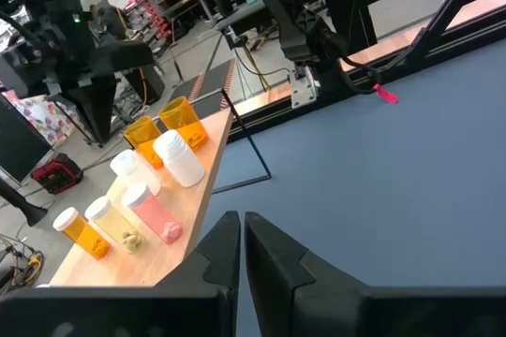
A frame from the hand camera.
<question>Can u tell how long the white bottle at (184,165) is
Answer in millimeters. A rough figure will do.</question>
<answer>65 millimeters</answer>
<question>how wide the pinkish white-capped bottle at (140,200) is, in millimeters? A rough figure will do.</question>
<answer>23 millimeters</answer>
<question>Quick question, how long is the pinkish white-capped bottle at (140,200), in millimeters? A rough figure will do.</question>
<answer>65 millimeters</answer>
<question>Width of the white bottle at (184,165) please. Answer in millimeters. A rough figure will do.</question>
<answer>34 millimeters</answer>
